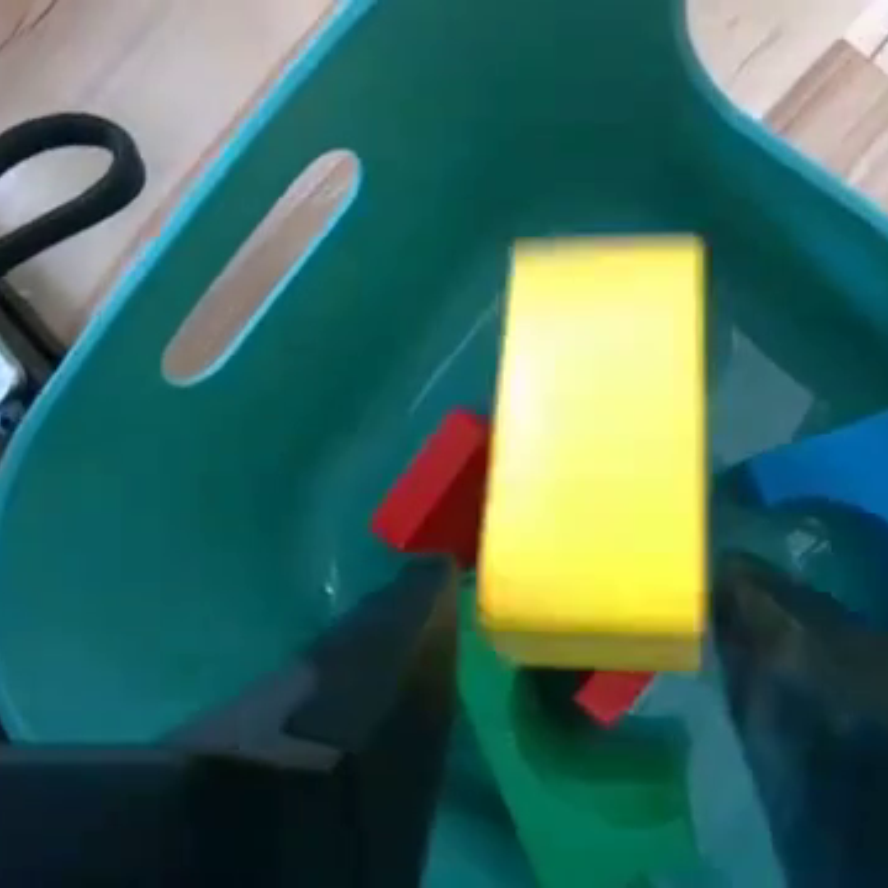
Query: With columns numbered from the left edge, is the column shift that would bring the yellow block @ (595, 445) to the centre negative or positive?
Result: negative
Query: Hit the teal tray @ (886, 321) sideways toward the farthest side edge of the frame. Which way is that, right or left?
Result: left
